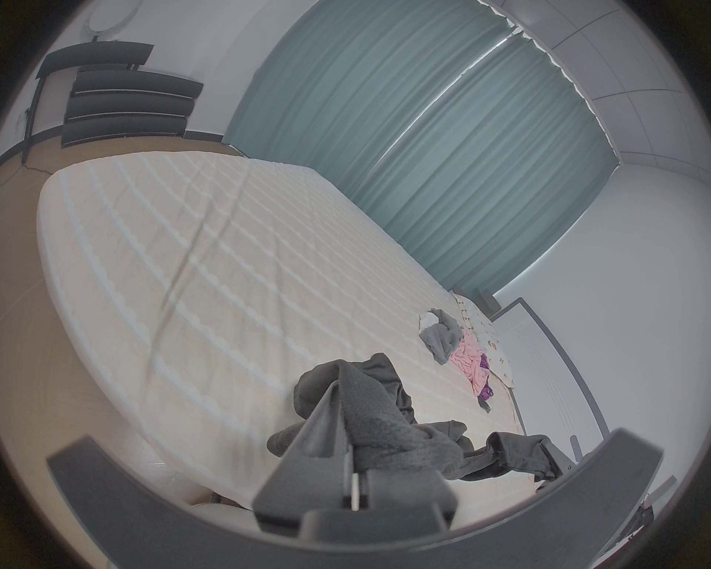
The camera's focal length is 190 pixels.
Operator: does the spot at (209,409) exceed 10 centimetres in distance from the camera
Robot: Yes.
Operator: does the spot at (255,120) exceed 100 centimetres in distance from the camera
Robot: Yes.
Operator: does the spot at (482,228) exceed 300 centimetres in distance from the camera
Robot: No.
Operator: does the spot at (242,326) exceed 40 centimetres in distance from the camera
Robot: No.
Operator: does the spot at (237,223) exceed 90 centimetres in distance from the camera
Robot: No.
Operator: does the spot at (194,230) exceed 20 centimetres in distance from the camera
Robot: Yes.
